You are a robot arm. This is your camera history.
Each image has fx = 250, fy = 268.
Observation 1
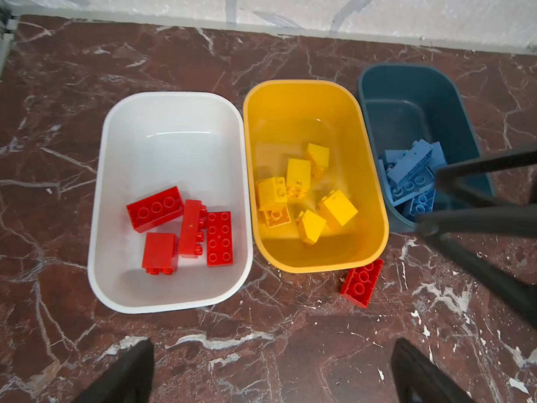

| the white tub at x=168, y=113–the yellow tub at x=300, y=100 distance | 19 cm |
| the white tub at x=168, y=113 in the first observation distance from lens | 35 cm |
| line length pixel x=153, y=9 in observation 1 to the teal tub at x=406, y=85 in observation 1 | 46 cm |
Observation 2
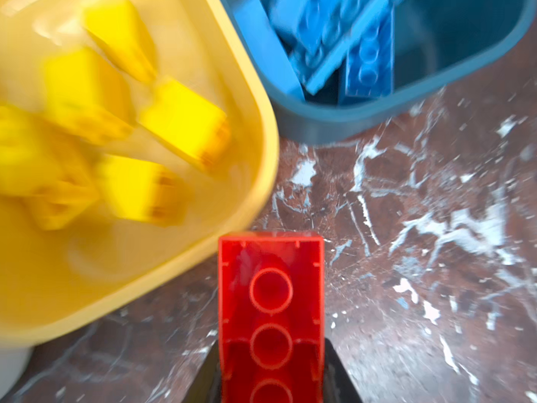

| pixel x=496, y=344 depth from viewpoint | 17 cm |
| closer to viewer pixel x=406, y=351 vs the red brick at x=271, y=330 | the red brick at x=271, y=330 |
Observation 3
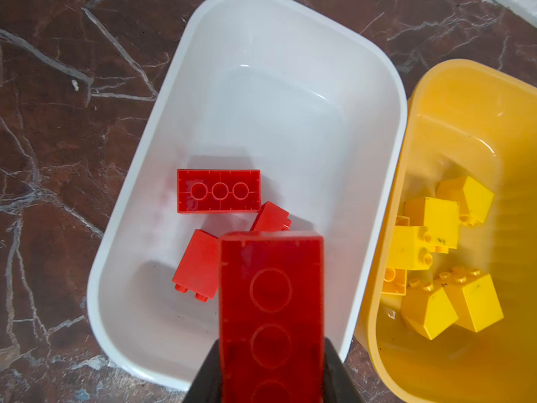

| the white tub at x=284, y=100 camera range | 24 cm |
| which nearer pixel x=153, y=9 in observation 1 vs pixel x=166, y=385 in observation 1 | pixel x=166, y=385 in observation 1 |
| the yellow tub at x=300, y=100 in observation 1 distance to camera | 39 cm |
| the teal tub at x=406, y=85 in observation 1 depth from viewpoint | 43 cm |
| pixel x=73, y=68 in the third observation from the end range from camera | 41 cm |
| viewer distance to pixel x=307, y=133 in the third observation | 24 cm |
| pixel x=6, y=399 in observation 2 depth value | 16 cm |
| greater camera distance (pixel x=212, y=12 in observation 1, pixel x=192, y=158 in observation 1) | pixel x=212, y=12 in observation 1 |
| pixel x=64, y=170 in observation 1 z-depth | 35 cm |
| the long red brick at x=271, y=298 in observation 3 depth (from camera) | 7 cm |
